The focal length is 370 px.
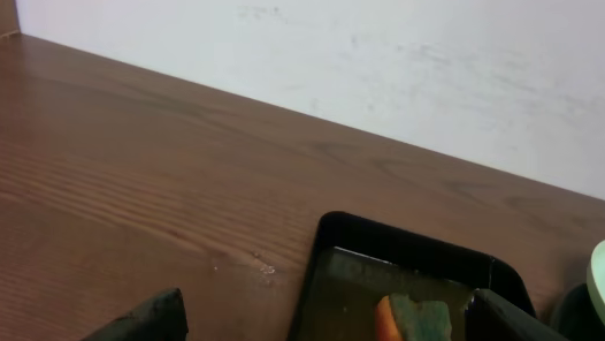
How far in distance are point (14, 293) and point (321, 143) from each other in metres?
0.37

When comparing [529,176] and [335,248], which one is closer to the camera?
[335,248]

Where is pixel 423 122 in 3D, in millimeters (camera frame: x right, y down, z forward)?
(191, -75, 577)

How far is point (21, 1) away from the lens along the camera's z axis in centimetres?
59.2

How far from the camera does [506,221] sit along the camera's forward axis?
46.2 centimetres

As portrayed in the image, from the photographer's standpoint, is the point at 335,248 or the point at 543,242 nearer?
the point at 335,248

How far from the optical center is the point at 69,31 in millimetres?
601

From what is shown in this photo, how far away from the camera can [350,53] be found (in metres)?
0.54

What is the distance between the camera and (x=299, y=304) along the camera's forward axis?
27.0 centimetres

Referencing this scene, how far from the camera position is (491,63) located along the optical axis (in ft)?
1.69

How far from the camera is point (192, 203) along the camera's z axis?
366 mm

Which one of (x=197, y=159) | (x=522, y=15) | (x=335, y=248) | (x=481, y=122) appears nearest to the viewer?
(x=335, y=248)

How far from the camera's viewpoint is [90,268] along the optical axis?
0.921ft

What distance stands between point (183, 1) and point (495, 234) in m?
0.52

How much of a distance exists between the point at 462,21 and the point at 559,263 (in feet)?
1.09

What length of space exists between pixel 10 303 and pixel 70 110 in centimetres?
27.9

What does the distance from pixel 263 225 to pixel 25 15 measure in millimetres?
540

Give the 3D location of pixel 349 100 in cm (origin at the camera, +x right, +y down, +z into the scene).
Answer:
(7.3, -10.8, 58.0)

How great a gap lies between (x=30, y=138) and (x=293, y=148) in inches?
11.26

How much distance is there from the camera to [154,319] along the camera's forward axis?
0.08 metres

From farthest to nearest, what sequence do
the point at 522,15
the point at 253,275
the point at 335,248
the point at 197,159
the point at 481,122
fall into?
1. the point at 481,122
2. the point at 522,15
3. the point at 197,159
4. the point at 335,248
5. the point at 253,275

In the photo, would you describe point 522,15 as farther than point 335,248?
Yes

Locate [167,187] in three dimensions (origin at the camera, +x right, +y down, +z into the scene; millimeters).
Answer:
(-133, 17, 378)
